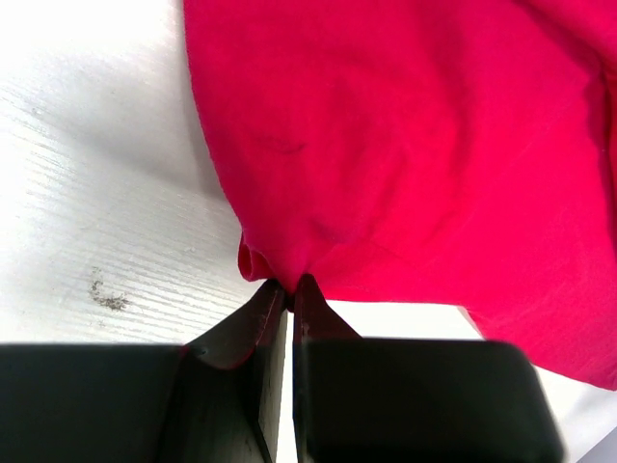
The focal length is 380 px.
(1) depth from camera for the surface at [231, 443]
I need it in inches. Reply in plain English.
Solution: The depth of the surface at [231, 443] is 2.8 in.
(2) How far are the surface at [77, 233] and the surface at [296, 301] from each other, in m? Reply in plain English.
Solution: The surface at [296, 301] lies at a distance from the surface at [77, 233] of about 0.080 m.
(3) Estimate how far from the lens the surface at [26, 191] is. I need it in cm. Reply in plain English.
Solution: The surface at [26, 191] lies at roughly 11.7 cm from the camera.
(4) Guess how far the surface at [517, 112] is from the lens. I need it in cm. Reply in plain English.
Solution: The z-distance from the camera to the surface at [517, 112] is 17.3 cm.
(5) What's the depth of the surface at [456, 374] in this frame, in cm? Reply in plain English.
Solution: The surface at [456, 374] has a depth from the camera of 3.2 cm.
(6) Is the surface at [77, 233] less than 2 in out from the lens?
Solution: no
